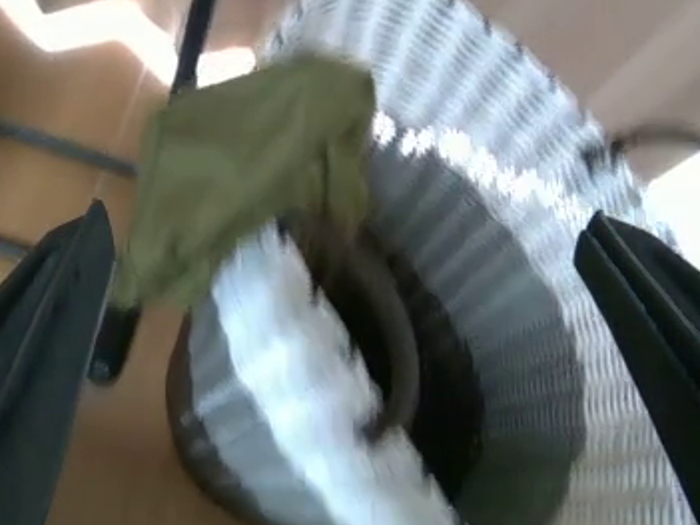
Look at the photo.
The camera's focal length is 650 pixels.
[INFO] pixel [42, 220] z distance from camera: 28.2 inches
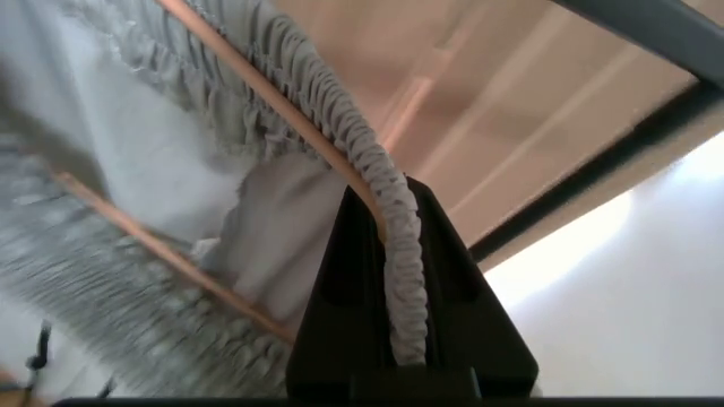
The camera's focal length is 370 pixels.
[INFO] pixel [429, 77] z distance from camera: 19.6 inches
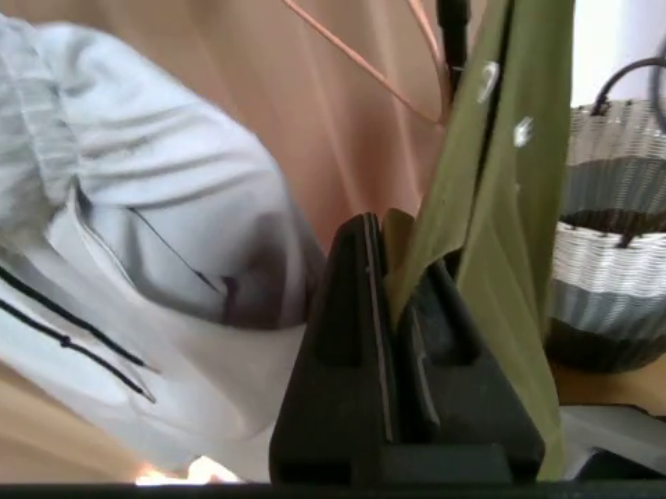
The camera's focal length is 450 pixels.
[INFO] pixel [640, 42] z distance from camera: 40.3 inches
